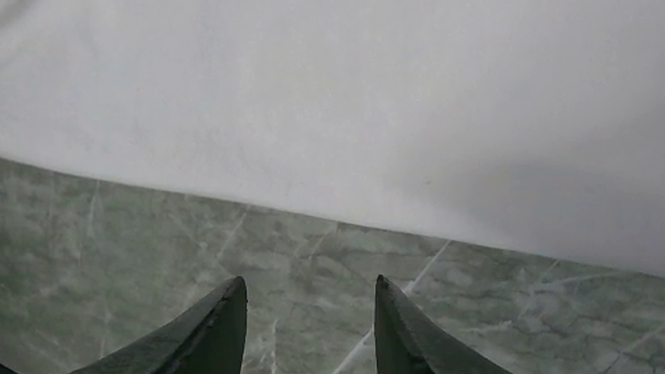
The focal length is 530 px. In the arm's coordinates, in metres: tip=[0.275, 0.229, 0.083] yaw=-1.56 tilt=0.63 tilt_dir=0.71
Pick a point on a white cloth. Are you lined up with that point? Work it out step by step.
White cloth: at (502, 78)
Going straight down, the gripper lands at: (390, 209)
Gap right in the picture ≈ 0.037 m
Gap up in the picture ≈ 0.053 m
Picture right, in the arm's axes = (cos(yaw), sin(yaw)) = (cos(-1.56), sin(-1.56)) = (0.011, -1.000)
Picture up, in the arm's axes = (-sin(yaw), cos(yaw)) = (1.000, 0.011)
Move = gap right · picture right + gap up · picture up = 0.037 · (0.011, -1.000) + 0.053 · (1.000, 0.011) = (0.053, -0.036) m
Target = tip + move = (0.275, 0.229) + (0.053, -0.036) = (0.328, 0.193) m
Length of the move = √(0.053² + (-0.036)²) = 0.064 m
Lined up (within 0.02 m)? 0.064 ≥ 0.02, so no
